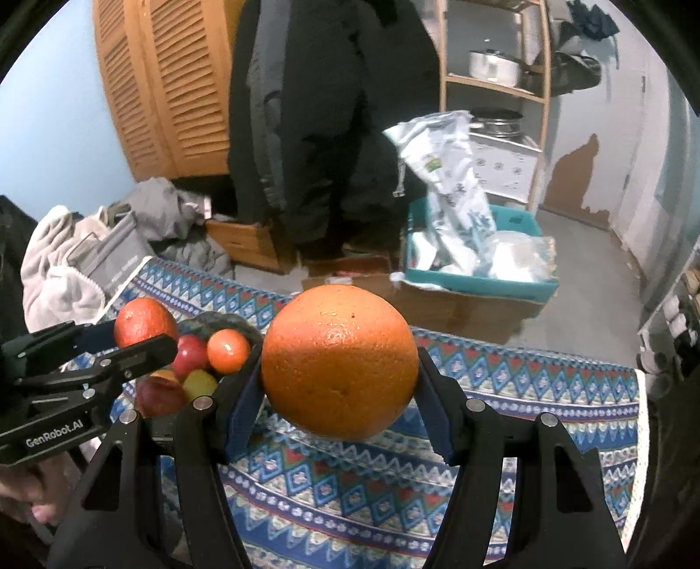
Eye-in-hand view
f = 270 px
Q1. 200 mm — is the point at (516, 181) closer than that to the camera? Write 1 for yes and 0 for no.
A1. 0

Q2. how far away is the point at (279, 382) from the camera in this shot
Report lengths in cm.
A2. 8.7 cm, roughly.

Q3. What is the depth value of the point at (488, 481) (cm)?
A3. About 4.2 cm from the camera.

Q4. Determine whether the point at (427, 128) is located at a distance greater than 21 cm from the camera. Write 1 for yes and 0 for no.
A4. 1

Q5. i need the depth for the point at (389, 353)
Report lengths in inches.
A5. 3.4 in or so.

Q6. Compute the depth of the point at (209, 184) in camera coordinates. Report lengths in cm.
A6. It's 95.7 cm away.

